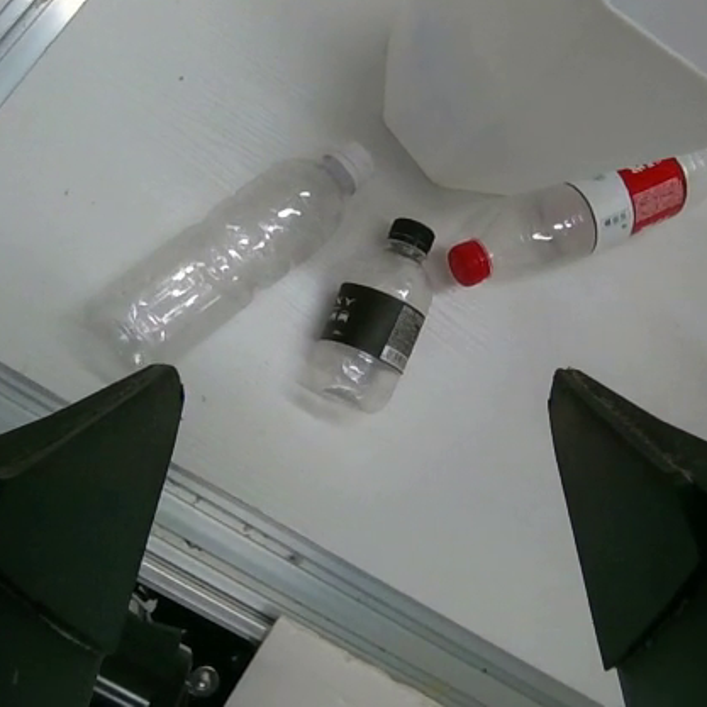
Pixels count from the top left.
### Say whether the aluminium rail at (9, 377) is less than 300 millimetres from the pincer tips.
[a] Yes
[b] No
b

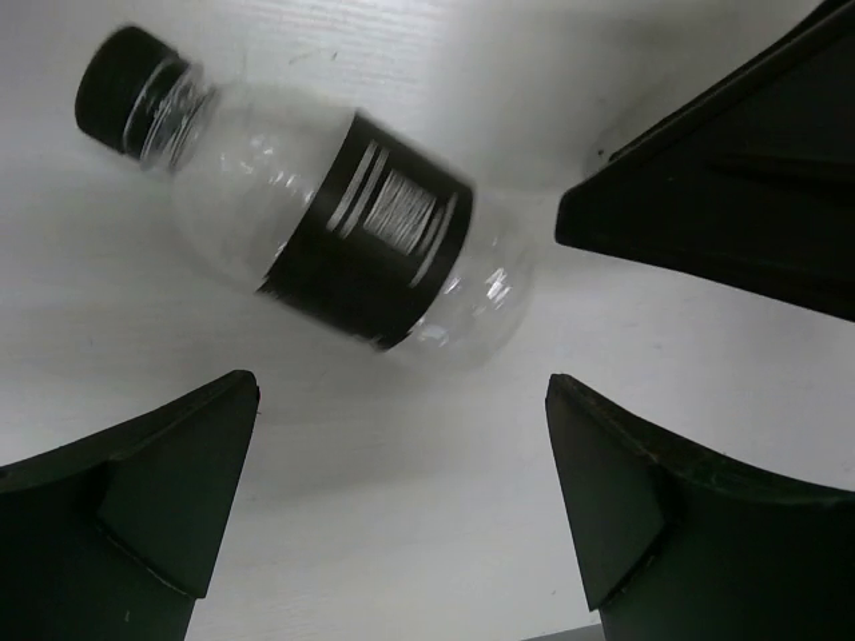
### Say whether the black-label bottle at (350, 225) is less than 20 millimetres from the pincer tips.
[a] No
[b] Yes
a

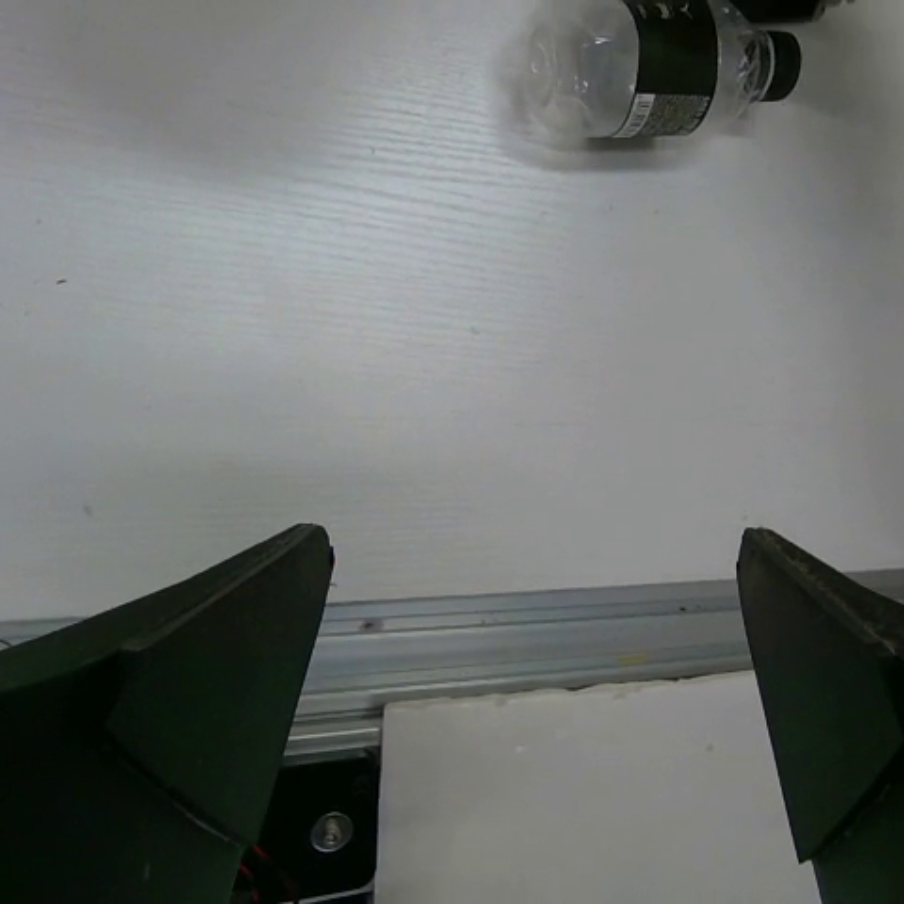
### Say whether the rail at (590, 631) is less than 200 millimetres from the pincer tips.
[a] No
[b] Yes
a

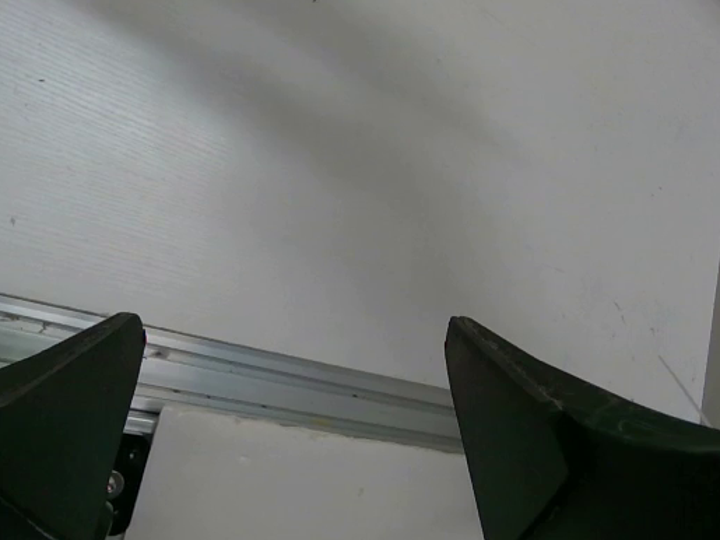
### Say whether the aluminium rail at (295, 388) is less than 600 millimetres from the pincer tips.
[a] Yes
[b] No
a

